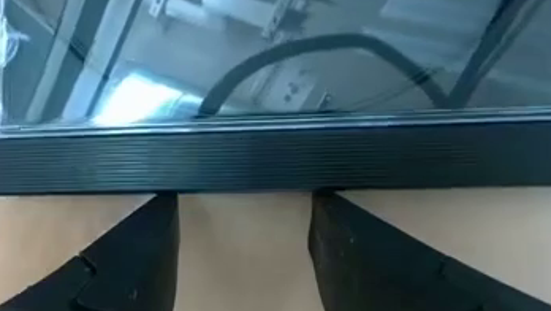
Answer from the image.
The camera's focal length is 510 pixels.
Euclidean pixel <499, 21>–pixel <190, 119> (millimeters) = 59
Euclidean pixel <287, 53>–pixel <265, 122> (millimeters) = 14
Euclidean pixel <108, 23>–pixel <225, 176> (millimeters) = 39
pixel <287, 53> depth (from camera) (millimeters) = 99
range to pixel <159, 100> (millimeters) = 98
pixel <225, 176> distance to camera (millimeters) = 96
